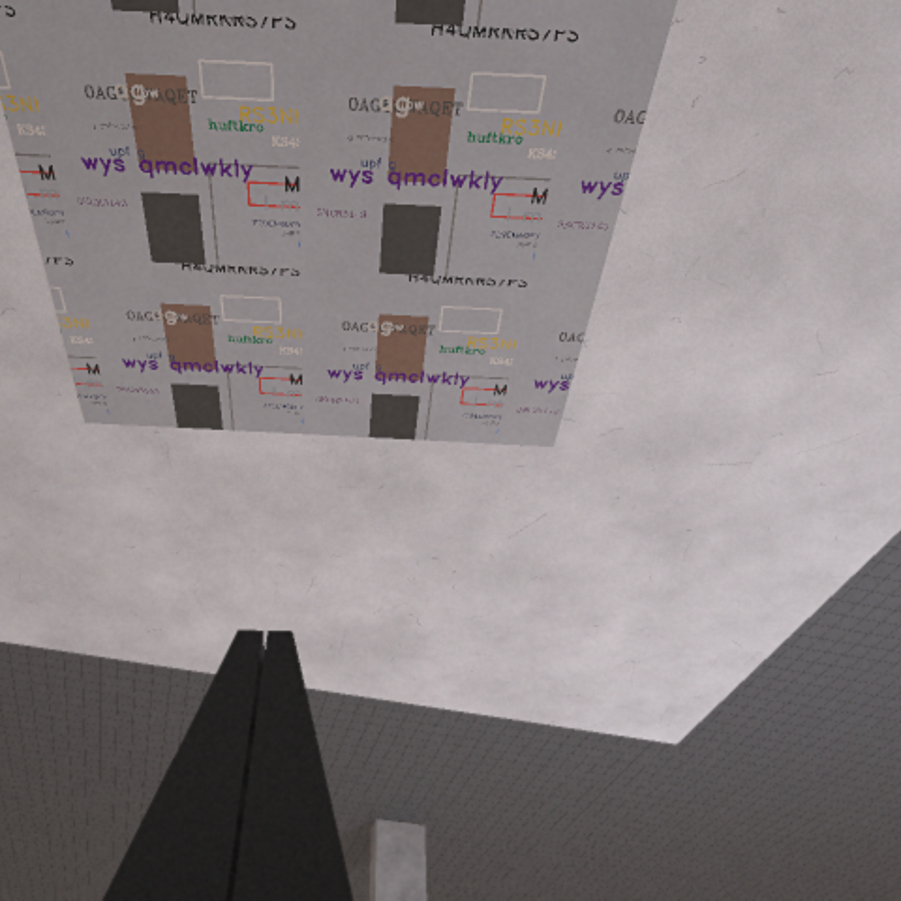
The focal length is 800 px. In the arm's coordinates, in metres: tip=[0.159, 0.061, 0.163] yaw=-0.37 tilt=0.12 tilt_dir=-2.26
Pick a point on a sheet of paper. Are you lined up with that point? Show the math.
Sheet of paper: at (325, 203)
Going straight down, the gripper lands at: (331, 181)
Error right in the picture ≈ -0.002 m
Error up in the picture ≈ -0.008 m
Picture right, in the arm's axes = (cos(yaw), sin(yaw)) = (cos(-0.37), sin(-0.37)) = (0.932, -0.362)
Picture up, in the arm's axes = (-sin(yaw), cos(yaw)) = (0.362, 0.932)
Move = error right · picture right + error up · picture up = -0.002 · (0.932, -0.362) + (-0.008) · (0.362, 0.932) = (-0.005, -0.007) m
Goal = tip + move = (0.159, 0.061) + (-0.005, -0.007) = (0.154, 0.054) m
Length of the move = √((-0.005)² + (-0.007)²) = 0.009 m
Lined up (within 0.02 m)? 0.009 < 0.02, so yes
